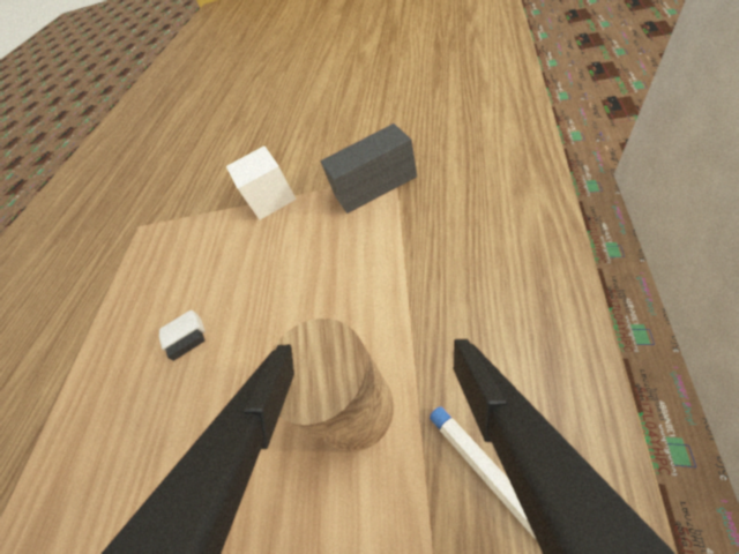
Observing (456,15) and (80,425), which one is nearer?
(80,425)

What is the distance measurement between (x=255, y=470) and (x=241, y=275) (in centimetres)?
15.0

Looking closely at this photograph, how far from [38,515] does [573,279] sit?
1.209 feet

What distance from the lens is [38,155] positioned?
6.913ft

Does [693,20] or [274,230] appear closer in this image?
[274,230]

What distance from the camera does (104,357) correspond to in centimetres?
28.2

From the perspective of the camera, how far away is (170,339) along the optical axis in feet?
0.860

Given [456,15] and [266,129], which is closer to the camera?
[266,129]

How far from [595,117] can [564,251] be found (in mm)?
1273

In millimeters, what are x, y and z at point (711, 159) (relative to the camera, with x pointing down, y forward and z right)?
(-213, 648, 622)

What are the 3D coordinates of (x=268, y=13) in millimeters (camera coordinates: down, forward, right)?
(-486, 657, -186)

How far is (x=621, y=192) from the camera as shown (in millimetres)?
1012

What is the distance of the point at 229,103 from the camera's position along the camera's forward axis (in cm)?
48.7

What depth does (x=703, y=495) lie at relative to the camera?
2.053 feet

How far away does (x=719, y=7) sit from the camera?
2.020ft

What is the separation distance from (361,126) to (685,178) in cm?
73.6

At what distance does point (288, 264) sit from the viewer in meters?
0.291
